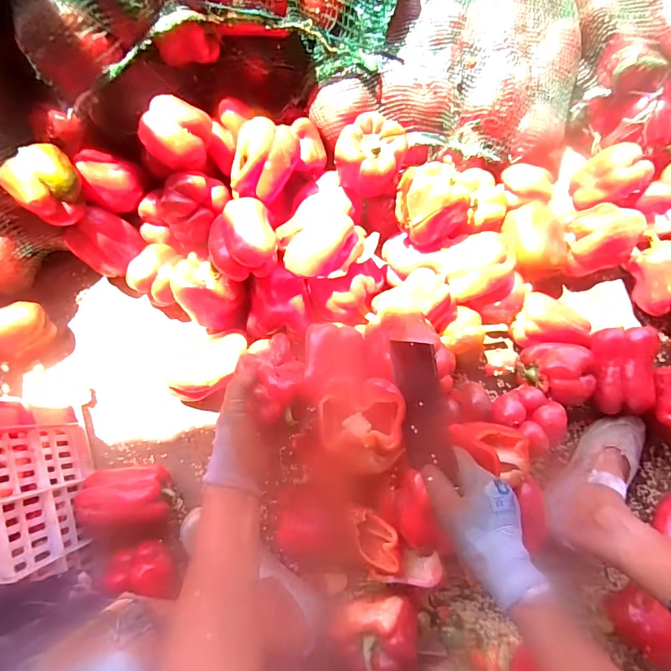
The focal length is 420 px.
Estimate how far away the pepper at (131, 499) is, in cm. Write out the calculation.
Opposite edges: (73, 504), (175, 492)
Physical size ≈ 14.7 cm
Apparent size = √((175 - 73)² + (504 - 492)²) = 103 px
Depth = focal length × physical size / apparent size = 420 × 14.7 / 103 = 59.9 cm
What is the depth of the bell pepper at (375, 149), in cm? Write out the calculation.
Opposite edges: (371, 111), (371, 197)
Physical size ≈ 12.5 cm
Apparent size = 197 - 111 = 86 px
Depth = focal length × physical size / apparent size = 420 × 12.5 / 86 = 61.0 cm
